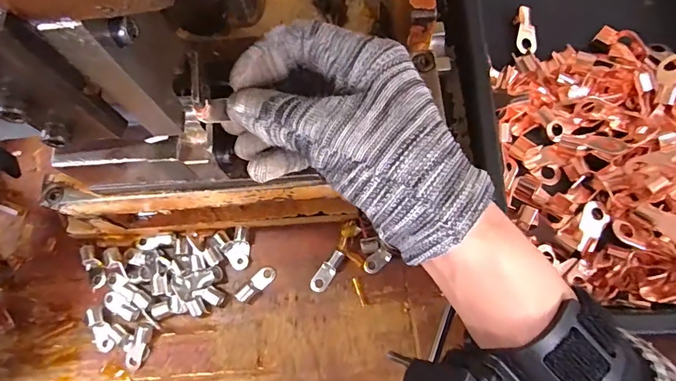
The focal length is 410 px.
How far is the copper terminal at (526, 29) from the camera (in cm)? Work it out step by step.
Edges: (522, 5), (527, 54)
Real span ≈ 4.1 cm
Apparent span = sqrt((527 - 522)^2 + (54 - 5)^2) = 49 px
Distance = focal length * real span / apparent span = 410 * 4.1 / 49 = 34.3 cm
